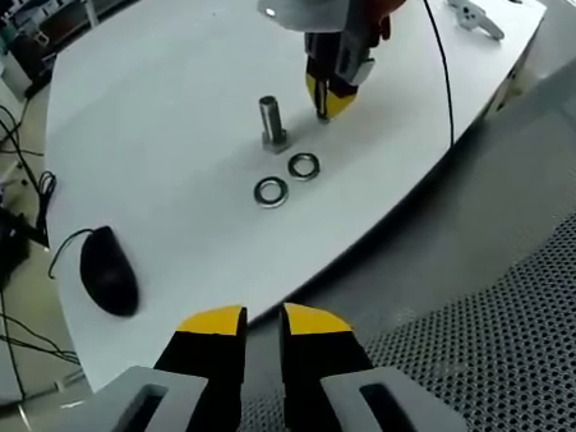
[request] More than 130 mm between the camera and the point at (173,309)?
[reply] Yes.
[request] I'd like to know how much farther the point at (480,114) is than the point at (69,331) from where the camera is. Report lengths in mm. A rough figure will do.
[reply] 91 mm.
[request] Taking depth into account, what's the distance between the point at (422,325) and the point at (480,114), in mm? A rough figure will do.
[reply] 320 mm.
